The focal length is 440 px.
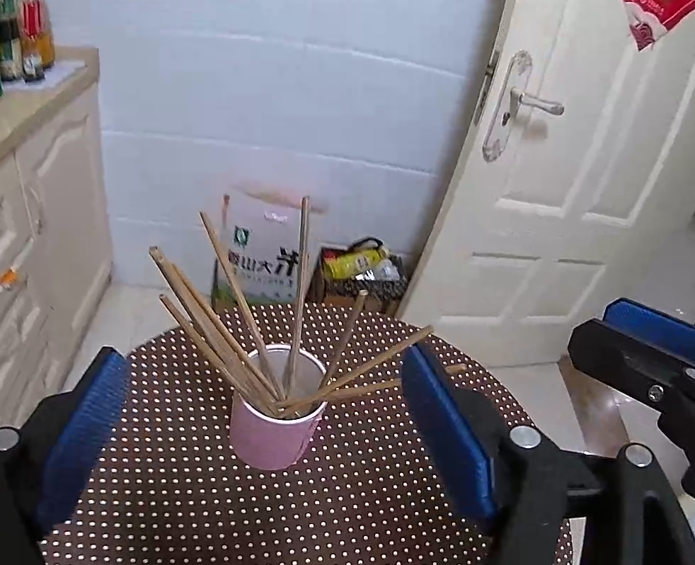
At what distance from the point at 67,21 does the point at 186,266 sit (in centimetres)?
83.1

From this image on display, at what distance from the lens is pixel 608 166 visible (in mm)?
981

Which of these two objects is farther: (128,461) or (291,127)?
(291,127)

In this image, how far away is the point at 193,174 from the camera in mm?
1112

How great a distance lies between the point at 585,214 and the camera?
108.4 centimetres

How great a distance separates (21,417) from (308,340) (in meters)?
0.740

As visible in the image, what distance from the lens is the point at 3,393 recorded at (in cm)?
66.3

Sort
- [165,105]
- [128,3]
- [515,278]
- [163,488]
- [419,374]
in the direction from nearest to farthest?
[419,374], [163,488], [128,3], [165,105], [515,278]

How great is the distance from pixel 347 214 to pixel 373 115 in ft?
1.000

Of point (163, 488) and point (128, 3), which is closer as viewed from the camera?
point (163, 488)

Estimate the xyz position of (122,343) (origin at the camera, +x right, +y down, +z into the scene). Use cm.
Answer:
(-68.3, 20.1, 121.8)

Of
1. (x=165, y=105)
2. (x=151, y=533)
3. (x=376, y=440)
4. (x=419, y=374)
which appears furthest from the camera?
(x=165, y=105)

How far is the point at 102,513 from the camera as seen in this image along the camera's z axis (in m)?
0.311

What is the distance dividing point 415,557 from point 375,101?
97.5cm

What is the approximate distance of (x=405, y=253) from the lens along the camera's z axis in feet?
4.484

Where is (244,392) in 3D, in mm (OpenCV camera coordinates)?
(-79, 88, 333)

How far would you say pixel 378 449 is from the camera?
44.2cm

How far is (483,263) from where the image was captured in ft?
3.705

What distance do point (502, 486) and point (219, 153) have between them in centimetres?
113.4

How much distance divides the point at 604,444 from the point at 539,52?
1.359m

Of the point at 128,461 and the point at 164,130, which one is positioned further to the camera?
the point at 164,130

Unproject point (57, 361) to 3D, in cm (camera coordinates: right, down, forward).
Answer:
(-73.4, 22.6, 94.1)

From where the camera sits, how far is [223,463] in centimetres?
38.7
